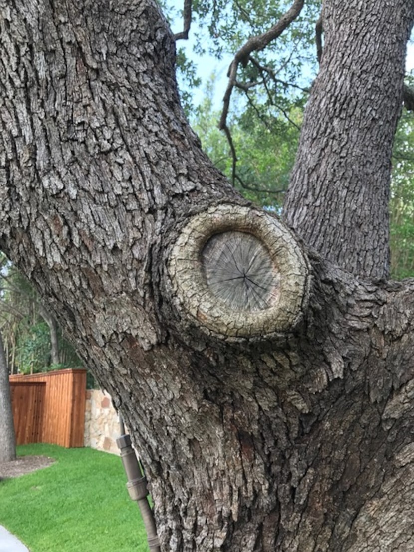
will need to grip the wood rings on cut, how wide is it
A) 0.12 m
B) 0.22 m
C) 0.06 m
B

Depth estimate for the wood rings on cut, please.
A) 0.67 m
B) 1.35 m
B

